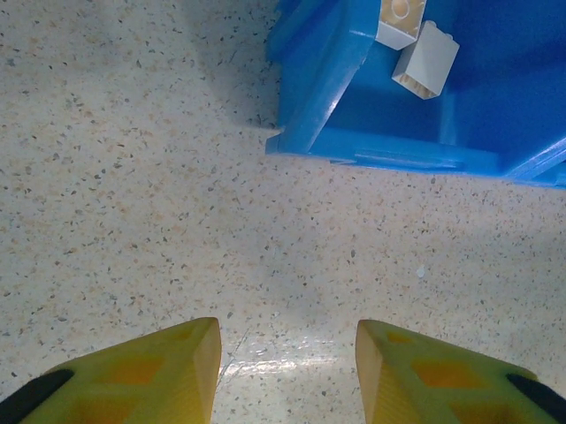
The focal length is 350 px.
[INFO] the surface at x=534, y=317 distance to camera: 0.314 m.
[INFO] which nearer the surface at x=348, y=311 vs the surface at x=293, y=115: The surface at x=293, y=115.
[INFO] the surface at x=374, y=408 vs the surface at x=254, y=261 nearer: The surface at x=374, y=408.
[INFO] distance camera to the surface at x=308, y=405: 0.247 m.
[INFO] distance from camera to the surface at x=272, y=231: 0.225 m.
